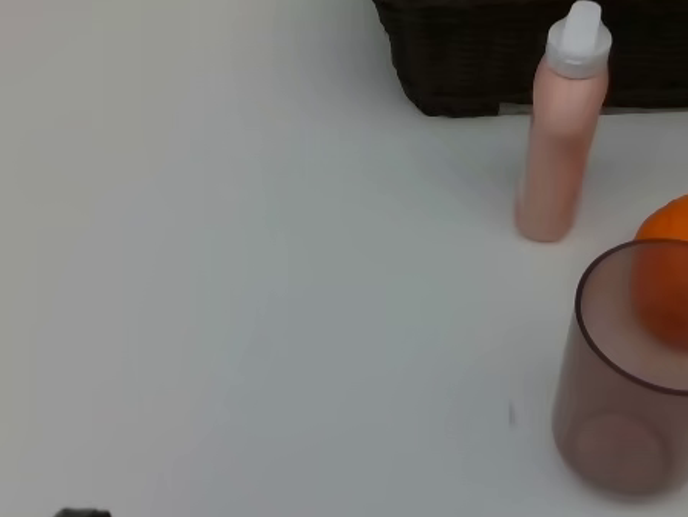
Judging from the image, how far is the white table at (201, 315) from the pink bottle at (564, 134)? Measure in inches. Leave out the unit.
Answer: 7.7
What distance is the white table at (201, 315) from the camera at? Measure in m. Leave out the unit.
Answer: 0.462
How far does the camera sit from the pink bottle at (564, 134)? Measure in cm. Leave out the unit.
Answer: 42.8
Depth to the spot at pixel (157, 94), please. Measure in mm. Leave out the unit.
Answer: 560
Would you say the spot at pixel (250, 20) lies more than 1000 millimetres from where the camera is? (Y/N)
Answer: N.
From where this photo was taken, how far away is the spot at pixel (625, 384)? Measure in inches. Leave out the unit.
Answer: 12.4
